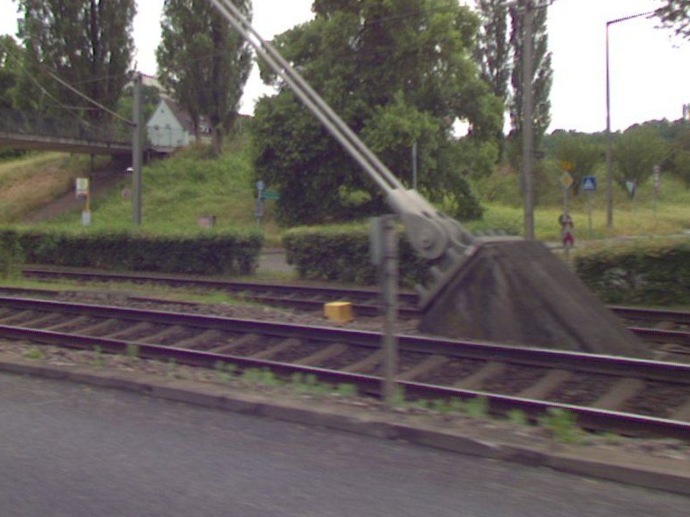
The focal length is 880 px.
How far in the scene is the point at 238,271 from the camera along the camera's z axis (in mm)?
20991

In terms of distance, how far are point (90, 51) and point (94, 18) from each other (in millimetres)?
2382

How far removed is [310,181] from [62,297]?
28.2 m

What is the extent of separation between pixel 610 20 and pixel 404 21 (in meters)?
11.0

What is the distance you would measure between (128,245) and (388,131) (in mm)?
17667

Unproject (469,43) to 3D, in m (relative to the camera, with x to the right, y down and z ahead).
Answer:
(5.75, -9.81, 41.29)

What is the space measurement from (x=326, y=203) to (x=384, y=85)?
609cm

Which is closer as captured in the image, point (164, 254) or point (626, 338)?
point (626, 338)

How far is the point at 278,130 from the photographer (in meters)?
41.1

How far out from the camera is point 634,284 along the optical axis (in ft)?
49.1

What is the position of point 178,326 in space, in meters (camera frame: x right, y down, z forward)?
(-2.19, 0.86, 11.48)

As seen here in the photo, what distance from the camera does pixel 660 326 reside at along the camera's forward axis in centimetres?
1269

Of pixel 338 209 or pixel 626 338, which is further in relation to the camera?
pixel 338 209

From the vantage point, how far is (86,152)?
5259cm

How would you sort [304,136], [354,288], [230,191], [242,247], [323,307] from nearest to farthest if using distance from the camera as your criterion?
[323,307] → [354,288] → [242,247] → [304,136] → [230,191]

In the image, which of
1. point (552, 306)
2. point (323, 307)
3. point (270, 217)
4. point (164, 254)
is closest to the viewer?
point (552, 306)

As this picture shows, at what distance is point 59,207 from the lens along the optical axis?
5274cm

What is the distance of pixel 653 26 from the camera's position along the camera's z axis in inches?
1140

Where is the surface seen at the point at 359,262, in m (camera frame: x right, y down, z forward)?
(0.28, 0.05, 18.34)

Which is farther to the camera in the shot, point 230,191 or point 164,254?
point 230,191

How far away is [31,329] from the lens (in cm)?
1243

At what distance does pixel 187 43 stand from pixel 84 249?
30696 millimetres

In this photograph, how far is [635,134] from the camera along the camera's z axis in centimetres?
7444
